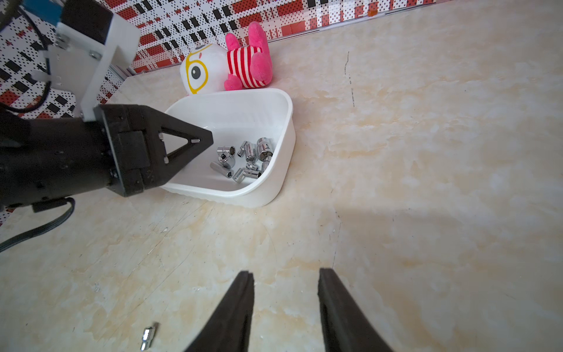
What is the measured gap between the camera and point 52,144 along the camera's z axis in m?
0.137

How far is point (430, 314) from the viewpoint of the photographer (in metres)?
0.171

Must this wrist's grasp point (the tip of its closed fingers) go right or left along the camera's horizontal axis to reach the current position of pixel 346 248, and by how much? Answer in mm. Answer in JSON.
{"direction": "right", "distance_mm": 70}

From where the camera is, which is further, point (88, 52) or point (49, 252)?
point (49, 252)

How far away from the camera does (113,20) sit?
0.162 meters

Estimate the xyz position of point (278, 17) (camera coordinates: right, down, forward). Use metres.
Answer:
(-0.012, -0.387, 0.525)

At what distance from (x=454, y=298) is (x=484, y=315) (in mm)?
19

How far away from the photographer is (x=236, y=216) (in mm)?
279

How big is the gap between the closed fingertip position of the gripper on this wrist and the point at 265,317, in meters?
0.144

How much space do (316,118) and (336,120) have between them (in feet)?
0.111

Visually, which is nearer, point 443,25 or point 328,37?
point 443,25

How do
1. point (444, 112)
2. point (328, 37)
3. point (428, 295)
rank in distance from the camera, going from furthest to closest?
point (328, 37) > point (444, 112) > point (428, 295)

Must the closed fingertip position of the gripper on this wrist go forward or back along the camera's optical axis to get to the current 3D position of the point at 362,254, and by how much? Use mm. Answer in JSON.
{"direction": "forward", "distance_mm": 115}

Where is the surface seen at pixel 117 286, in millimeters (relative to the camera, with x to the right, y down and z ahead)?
(-234, 150, 279)

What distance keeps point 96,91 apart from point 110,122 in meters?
0.038

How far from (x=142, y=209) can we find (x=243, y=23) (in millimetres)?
514

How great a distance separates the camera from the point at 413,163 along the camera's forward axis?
0.243 meters

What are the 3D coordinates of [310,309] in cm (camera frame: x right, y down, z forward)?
(2.9, 12.8, 19.8)

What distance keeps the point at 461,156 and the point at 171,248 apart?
392 millimetres

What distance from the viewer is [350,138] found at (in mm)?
288

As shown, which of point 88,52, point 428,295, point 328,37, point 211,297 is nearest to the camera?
point 88,52

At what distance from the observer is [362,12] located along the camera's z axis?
18.85 inches

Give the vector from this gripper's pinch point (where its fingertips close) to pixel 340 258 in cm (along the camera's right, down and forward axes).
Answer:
(6.2, 3.6, 11.9)

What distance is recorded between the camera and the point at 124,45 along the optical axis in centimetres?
16.9

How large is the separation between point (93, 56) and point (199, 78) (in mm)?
238

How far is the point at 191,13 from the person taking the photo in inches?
21.71

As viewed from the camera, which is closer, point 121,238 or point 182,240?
point 182,240
